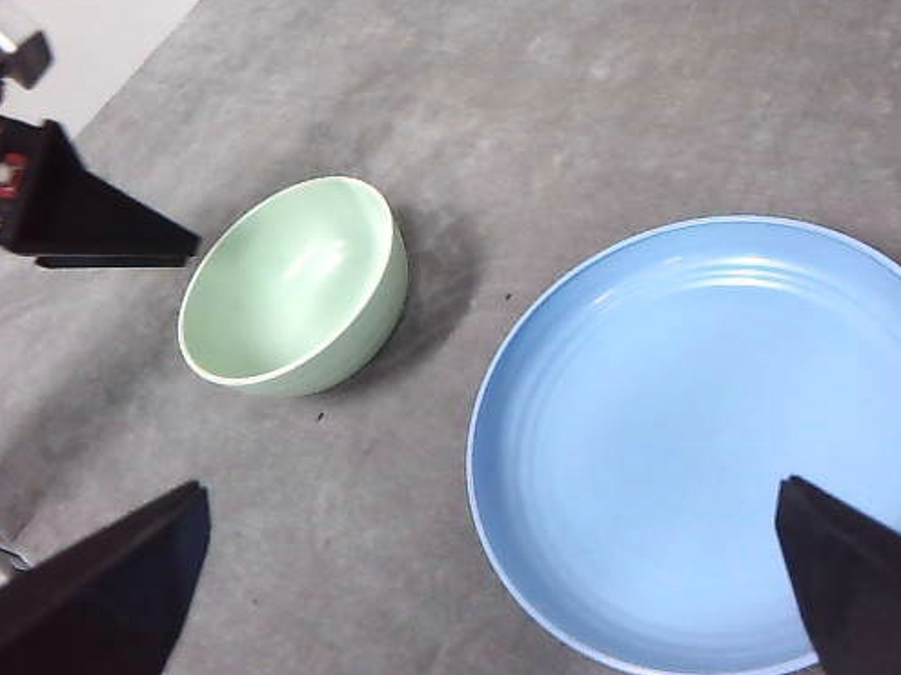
Aligning the TCP with the bowl at (292, 284) requires a shift to the left.
For the fingertips to be even with the plate at (727, 443), the arm must advance 0.193 m.
In this image, the plate at (727, 443) sits on the gripper's right.
The fingertips would draw level with the bowl at (292, 284) after a forward move of 0.378 m.
